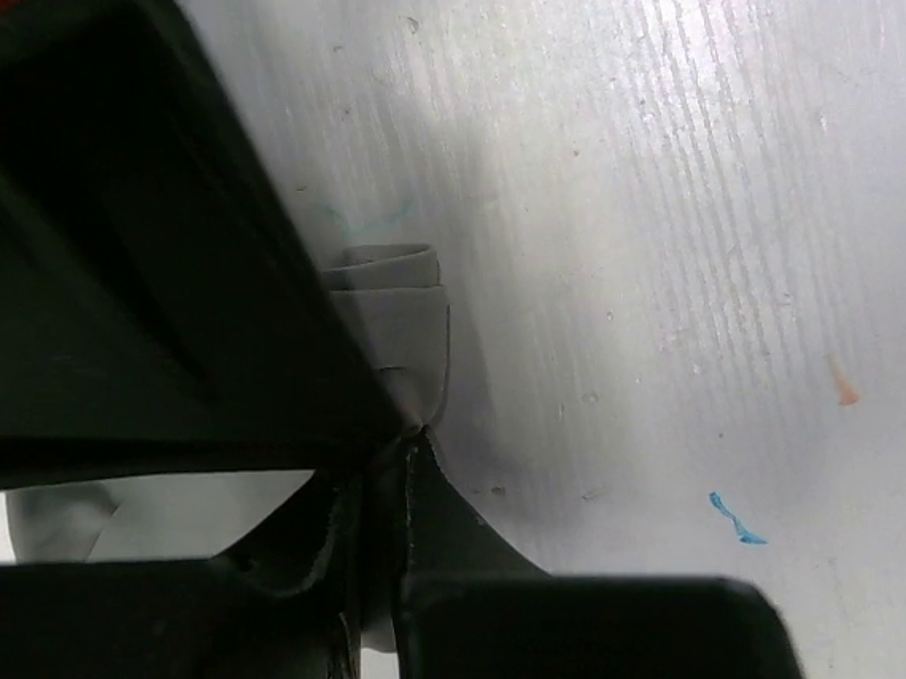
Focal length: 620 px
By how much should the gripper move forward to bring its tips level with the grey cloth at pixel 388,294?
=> 2.2 centimeters
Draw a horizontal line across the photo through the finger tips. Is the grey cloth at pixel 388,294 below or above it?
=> above
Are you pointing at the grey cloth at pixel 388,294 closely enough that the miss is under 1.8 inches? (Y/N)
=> Y
